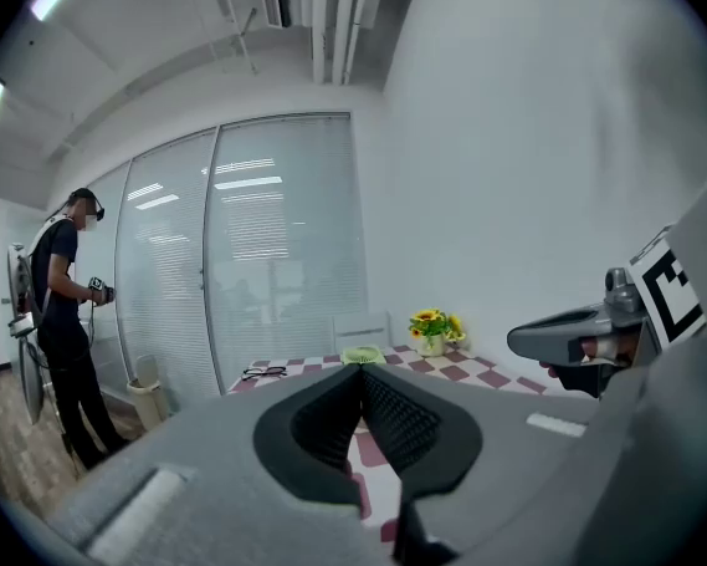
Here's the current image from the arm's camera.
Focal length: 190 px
[request] Is pixel column 262, row 268 at less than 20 inches from the camera? Yes or no?
[reply] No
[request] Determine whether pixel column 332, row 336 is located at a distance greater than 80 inches from the camera. Yes or no?
[reply] No
[request] In the actual world, pixel column 332, row 208 is how far from pixel column 282, row 268? Measure in inches. Round it. Reply in plain English.
[reply] My estimate is 20 inches.
[request] How far is pixel column 276, row 271 from where the picture was taken? Measure in inches. Round it. Reply in plain English.
[reply] Close to 45 inches.
[request] Depth reading at pixel column 488, row 220? Measure in inches. Round it. Reply in plain English.
[reply] Close to 19 inches.
[request] Which one is farther, camera-wise: pixel column 282, row 268 or pixel column 465, row 335? Reply in plain English.
[reply] It would be pixel column 282, row 268.
[request] Estimate the camera's range to pixel column 332, row 208. Measure in inches. Round it. Reply in plain English.
[reply] Depth: 46 inches.
